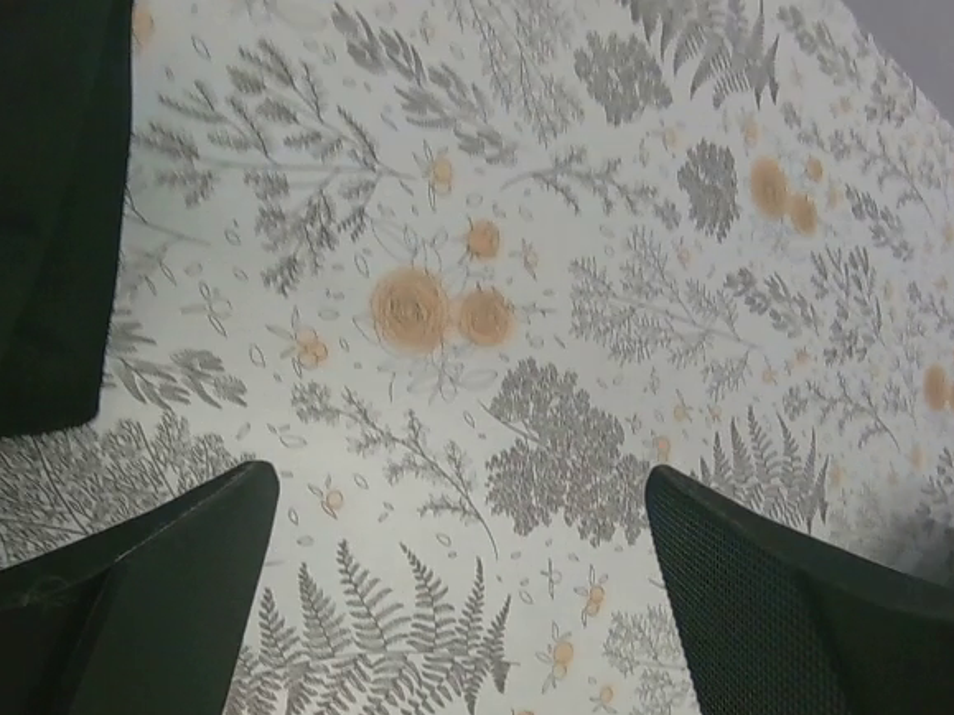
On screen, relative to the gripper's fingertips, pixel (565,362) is higher.
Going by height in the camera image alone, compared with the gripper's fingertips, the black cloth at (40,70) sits higher.
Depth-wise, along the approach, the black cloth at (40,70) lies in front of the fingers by 136 mm.
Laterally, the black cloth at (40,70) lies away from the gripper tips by 138 mm left.
